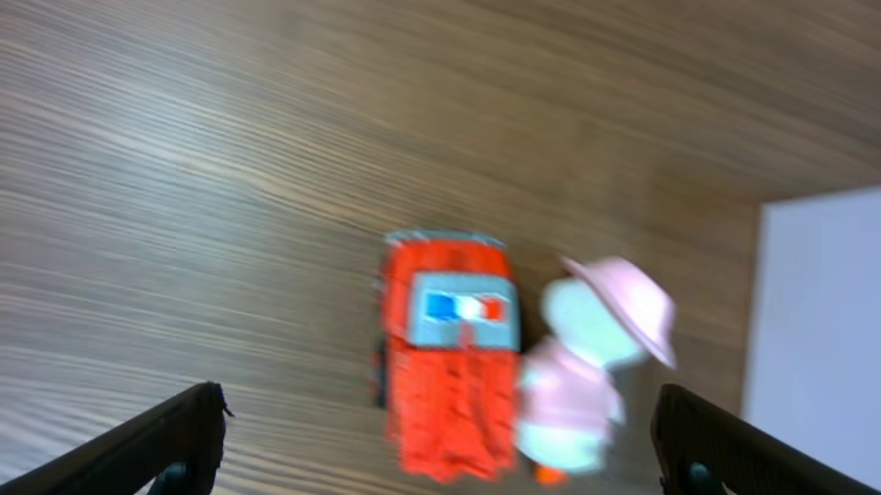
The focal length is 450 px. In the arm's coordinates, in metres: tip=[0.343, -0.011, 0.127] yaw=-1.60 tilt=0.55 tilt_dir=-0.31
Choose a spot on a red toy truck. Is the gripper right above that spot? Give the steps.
Red toy truck: pixel (450, 318)
Where the gripper would land: (405, 350)
Error right in the image ≈ 0.017 m
Error up in the image ≈ 0.012 m
Image right, in the arm's axes = (cos(yaw), sin(yaw)) = (cos(-1.60), sin(-1.60)) = (-0.029, -1.000)
Image up, in the arm's axes = (-sin(yaw), cos(yaw)) = (1.000, -0.029)
Move = error right × image right + error up × image up = 0.017 × (-0.029, -1.000) + 0.012 × (1.000, -0.029) = (0.012, -0.017) m
Goal = tip + move = (0.343, -0.011) + (0.012, -0.017) = (0.355, -0.028) m
Length of the move = √(0.012² + (-0.017)²) = 0.021 m
Lined up (within 0.02 m)? 0.021 ≥ 0.02, so no
